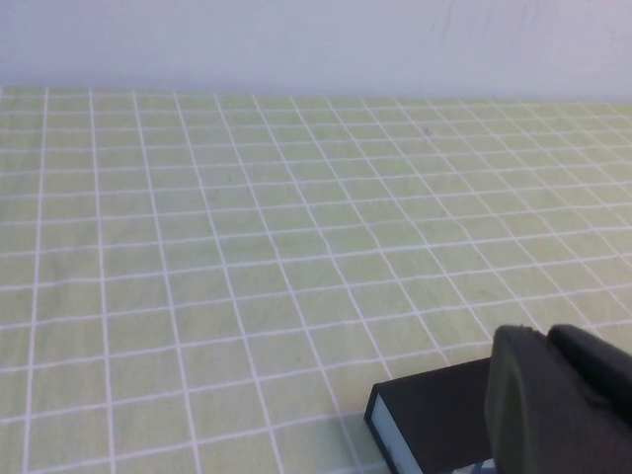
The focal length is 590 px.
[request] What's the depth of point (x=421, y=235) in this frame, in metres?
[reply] 0.571 metres
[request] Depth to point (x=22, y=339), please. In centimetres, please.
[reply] 42.1 centimetres
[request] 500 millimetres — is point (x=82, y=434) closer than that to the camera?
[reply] yes
